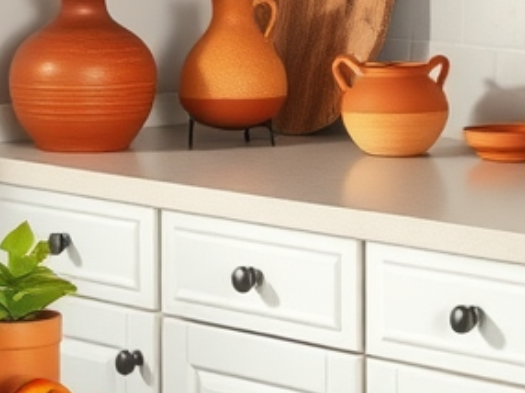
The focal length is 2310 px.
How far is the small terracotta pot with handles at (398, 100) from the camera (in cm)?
399.2
